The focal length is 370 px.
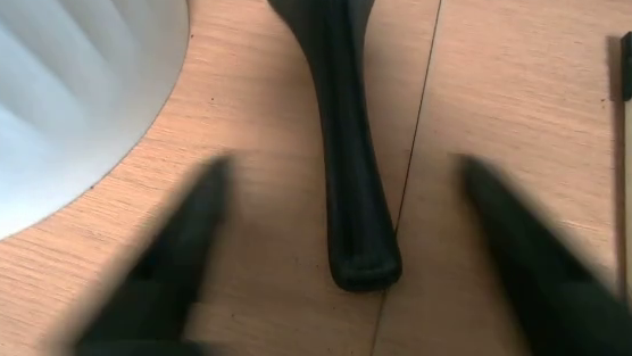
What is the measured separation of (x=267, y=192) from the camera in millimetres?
139

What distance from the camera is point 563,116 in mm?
152

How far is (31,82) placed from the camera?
107mm

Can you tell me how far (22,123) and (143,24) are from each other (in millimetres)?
55

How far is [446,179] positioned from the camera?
141 millimetres

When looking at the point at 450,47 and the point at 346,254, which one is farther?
the point at 450,47

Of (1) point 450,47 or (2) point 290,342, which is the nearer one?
(2) point 290,342

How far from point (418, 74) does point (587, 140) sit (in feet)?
0.24

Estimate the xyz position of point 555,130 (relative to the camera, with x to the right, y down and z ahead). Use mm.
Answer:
(97, -19, 150)

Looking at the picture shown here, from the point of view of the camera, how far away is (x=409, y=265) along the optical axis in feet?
0.42

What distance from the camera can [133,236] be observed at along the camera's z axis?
134mm

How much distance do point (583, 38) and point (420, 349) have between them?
0.517ft

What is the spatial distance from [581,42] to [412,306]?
14.5cm

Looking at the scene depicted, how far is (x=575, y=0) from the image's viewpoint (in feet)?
0.59

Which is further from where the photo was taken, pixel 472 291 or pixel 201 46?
pixel 201 46

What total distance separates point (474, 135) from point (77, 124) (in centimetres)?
14.6

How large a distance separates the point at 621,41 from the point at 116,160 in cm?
22.4

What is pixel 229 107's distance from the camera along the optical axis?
154mm

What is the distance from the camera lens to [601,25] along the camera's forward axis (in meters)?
0.17

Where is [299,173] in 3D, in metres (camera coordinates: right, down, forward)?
(-0.006, -0.002, 0.142)

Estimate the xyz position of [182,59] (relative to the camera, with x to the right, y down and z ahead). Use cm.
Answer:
(-5.8, -5.2, 16.1)
